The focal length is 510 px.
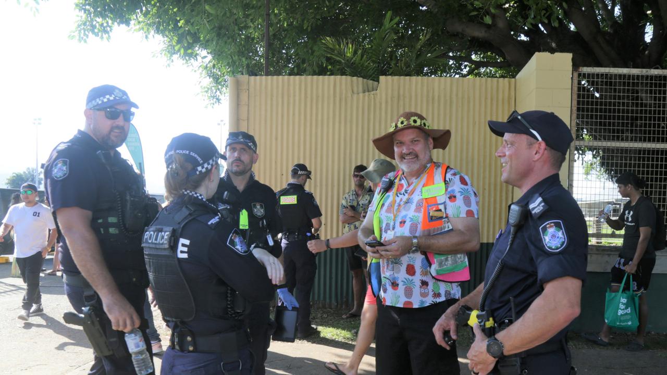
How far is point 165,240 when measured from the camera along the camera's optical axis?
2.42 meters

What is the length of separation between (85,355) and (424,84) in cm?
573

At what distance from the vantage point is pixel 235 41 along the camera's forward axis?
10.1m

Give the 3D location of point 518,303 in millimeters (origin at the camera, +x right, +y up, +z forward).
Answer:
(755, -472, 2074)

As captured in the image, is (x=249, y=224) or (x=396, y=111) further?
(x=396, y=111)

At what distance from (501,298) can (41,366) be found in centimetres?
518

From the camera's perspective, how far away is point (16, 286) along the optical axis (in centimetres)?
1073

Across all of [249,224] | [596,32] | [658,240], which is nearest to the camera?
[249,224]

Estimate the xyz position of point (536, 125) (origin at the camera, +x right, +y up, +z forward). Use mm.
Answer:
(869, 264, 2180)

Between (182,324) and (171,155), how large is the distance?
2.80ft

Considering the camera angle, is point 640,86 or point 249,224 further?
point 640,86

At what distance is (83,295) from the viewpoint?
3152mm

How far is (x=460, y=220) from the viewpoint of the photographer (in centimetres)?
306

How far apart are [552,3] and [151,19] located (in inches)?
301

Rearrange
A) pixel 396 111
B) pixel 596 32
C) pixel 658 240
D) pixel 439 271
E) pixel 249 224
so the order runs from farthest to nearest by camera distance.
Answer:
pixel 596 32
pixel 396 111
pixel 658 240
pixel 249 224
pixel 439 271

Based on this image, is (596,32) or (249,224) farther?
(596,32)

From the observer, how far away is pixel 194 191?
260cm

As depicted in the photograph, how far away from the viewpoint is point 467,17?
9.84m

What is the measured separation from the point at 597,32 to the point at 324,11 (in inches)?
195

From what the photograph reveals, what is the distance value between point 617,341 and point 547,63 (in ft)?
12.0

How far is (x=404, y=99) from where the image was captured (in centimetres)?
765

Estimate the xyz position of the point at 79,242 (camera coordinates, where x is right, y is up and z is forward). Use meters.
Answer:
(-1.46, -0.32, 2.93)

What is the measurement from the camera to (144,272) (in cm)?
328
